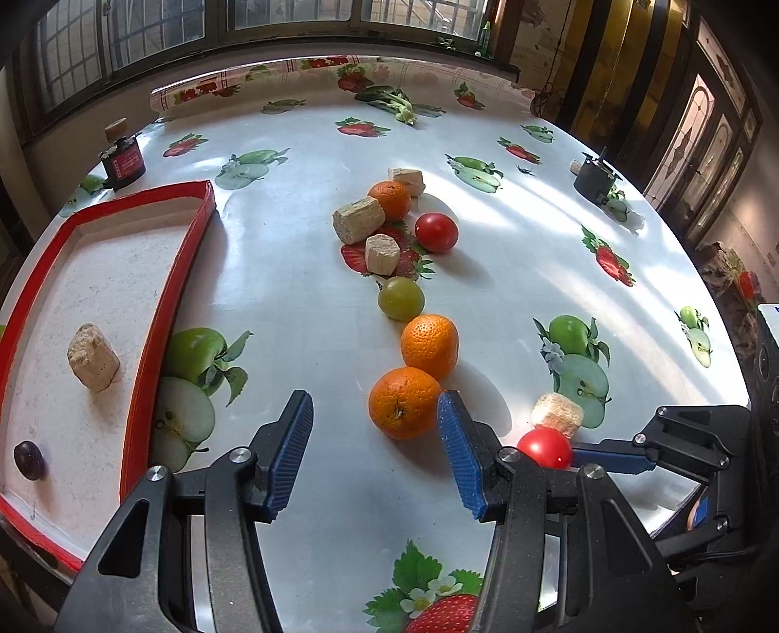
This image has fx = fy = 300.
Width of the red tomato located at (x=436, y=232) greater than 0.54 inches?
Yes

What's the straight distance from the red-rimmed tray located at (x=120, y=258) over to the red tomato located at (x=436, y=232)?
10.8 inches

